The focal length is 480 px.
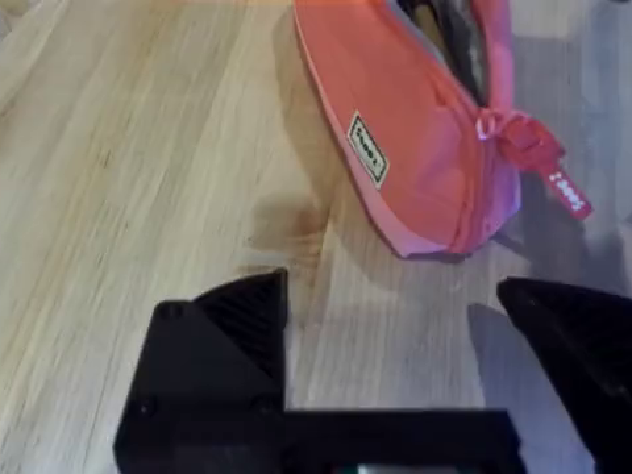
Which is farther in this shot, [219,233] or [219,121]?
[219,121]

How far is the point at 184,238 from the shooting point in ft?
0.909

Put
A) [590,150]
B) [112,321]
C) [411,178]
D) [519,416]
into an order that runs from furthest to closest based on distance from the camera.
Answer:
1. [590,150]
2. [112,321]
3. [519,416]
4. [411,178]

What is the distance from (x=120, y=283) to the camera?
268mm

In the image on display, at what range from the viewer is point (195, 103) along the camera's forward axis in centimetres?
31.3

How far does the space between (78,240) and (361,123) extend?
181mm

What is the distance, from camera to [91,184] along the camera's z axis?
11.53 inches

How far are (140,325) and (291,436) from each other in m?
0.181

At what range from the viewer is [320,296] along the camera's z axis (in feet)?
0.858

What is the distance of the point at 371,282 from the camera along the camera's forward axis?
0.866 feet

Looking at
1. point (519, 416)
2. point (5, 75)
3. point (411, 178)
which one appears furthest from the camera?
point (5, 75)

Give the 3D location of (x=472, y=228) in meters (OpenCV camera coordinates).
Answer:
(0.067, -0.004, 0.211)

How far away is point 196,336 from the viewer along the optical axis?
0.143 metres

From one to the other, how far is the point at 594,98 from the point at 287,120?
189 millimetres

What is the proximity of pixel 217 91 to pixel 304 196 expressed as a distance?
98 millimetres

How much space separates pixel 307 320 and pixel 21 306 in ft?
0.536

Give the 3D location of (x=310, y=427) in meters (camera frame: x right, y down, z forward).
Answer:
(-0.001, 0.042, 0.105)

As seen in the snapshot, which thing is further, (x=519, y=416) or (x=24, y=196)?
(x=24, y=196)

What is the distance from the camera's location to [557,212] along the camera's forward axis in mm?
276

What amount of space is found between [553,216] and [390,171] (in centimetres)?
11.6

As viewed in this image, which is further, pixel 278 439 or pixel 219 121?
pixel 219 121

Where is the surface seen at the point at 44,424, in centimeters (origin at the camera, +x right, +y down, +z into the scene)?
(-14.1, 9.7, 24.1)

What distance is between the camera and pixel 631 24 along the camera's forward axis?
12.72 inches
